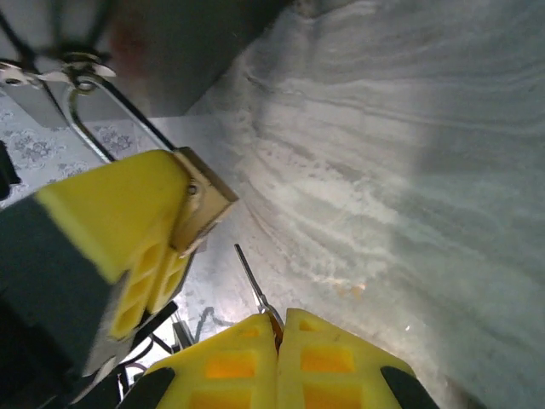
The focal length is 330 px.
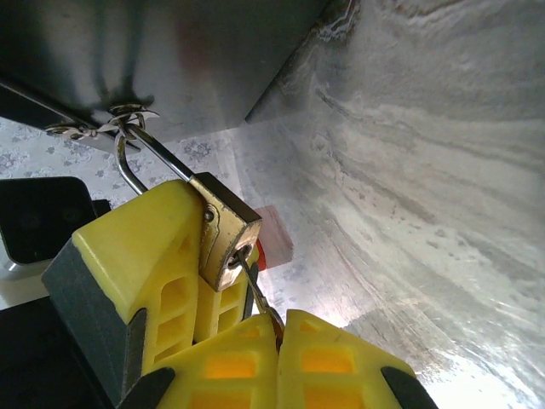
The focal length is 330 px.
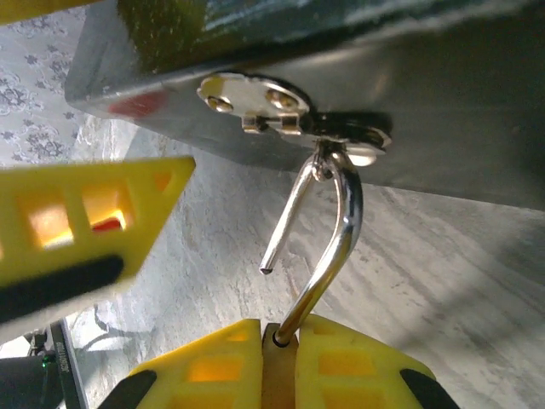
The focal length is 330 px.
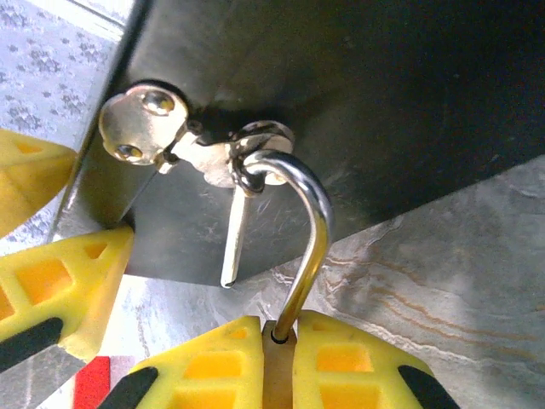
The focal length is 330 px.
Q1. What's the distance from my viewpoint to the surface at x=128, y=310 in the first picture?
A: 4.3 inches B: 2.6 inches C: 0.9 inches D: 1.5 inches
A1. A

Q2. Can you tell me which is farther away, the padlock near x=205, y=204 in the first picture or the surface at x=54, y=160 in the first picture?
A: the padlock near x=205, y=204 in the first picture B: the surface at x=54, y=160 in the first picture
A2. B

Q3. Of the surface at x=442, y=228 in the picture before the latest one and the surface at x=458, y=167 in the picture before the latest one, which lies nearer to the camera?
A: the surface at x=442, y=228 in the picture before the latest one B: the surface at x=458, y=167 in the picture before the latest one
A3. B

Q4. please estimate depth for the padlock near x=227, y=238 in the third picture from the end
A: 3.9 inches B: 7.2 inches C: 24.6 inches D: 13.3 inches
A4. A

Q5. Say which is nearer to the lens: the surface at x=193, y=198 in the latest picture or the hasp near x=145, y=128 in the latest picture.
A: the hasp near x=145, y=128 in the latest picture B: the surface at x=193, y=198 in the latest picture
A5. A

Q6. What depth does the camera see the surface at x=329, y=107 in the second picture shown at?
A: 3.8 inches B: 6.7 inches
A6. A

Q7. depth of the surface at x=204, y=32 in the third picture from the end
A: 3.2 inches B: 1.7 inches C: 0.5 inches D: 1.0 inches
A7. A

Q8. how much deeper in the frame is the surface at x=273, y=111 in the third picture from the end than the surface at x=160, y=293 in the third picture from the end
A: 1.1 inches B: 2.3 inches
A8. B

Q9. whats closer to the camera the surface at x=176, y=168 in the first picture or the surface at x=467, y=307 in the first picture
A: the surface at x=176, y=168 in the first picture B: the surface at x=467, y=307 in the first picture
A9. B

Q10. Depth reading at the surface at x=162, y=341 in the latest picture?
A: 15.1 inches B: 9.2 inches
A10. B

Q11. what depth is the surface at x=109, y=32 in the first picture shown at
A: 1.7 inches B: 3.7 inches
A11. B

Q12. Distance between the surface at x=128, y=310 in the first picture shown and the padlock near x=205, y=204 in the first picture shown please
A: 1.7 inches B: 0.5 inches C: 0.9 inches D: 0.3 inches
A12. A

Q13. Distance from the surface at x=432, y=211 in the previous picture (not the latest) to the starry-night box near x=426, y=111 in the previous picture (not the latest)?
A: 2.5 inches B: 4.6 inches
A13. A

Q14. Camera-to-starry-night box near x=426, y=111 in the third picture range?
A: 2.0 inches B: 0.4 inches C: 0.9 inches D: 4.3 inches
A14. A

